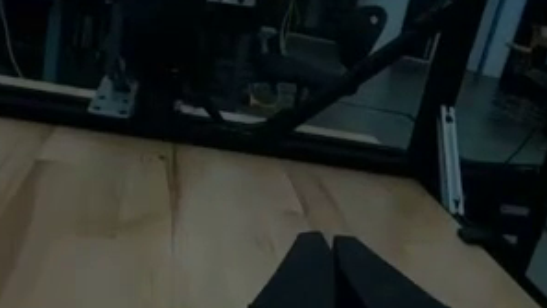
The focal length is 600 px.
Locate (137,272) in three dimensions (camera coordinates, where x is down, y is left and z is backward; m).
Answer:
(0.090, 0.103, -0.453)

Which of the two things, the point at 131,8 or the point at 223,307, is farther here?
the point at 131,8

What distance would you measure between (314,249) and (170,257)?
1.318ft

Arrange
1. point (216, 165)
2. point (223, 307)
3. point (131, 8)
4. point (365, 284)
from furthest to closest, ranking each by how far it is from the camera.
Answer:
1. point (216, 165)
2. point (131, 8)
3. point (223, 307)
4. point (365, 284)

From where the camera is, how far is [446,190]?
747 millimetres

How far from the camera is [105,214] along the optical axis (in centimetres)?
53.1

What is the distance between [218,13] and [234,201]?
189 mm

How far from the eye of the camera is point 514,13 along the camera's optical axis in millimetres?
5049

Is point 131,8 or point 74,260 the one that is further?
point 131,8

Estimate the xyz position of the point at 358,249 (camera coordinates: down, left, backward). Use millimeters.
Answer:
(16, -14, -99)

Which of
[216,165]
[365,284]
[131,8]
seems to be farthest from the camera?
[216,165]

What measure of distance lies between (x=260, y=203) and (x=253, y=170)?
0.324ft

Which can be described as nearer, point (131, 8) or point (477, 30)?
point (131, 8)

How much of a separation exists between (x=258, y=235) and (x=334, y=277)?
0.470 m

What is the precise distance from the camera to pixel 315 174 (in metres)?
0.751

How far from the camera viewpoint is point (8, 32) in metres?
3.189

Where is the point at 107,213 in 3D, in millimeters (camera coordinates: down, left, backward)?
(53, 148, -536)

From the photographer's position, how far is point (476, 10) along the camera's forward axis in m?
0.752

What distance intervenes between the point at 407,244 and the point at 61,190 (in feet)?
1.123

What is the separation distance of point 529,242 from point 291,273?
0.878m

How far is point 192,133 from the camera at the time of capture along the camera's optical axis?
0.759 metres

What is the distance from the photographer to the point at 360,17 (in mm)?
2717

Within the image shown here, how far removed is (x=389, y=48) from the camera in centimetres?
76.3
